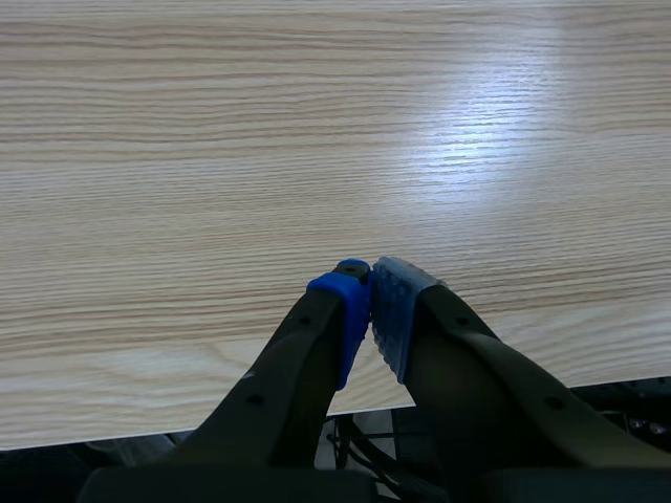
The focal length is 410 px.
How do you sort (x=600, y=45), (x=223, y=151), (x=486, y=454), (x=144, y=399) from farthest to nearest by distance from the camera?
(x=600, y=45) > (x=223, y=151) > (x=144, y=399) > (x=486, y=454)

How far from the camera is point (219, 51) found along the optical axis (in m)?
0.20

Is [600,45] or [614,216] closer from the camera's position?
[614,216]

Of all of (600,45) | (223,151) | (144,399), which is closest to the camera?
(144,399)

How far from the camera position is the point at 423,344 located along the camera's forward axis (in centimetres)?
9.9

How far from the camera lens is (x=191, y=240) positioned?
184 millimetres

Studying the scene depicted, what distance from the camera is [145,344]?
0.17 metres

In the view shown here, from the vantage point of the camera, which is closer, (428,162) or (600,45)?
(428,162)

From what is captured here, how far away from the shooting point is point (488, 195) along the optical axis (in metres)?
0.20

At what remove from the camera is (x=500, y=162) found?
0.20 meters

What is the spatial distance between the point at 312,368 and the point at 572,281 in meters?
0.16

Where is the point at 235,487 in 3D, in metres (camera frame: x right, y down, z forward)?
(-0.011, 0.024, 0.043)

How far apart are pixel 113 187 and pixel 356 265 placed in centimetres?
13.1

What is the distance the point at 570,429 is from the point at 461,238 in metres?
0.14

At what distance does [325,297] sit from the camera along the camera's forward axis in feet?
0.33

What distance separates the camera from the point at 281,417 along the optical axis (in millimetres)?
63

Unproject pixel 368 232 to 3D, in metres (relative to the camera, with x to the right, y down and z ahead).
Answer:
(0.014, -0.013, 0.190)

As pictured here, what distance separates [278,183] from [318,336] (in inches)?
4.77

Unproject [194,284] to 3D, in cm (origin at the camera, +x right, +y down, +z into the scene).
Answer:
(-6.3, 1.1, 18.0)

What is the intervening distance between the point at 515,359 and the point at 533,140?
0.540 ft

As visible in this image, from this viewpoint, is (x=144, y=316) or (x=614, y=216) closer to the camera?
(x=144, y=316)

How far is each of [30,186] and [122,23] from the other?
93mm

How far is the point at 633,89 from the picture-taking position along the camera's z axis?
0.707 feet
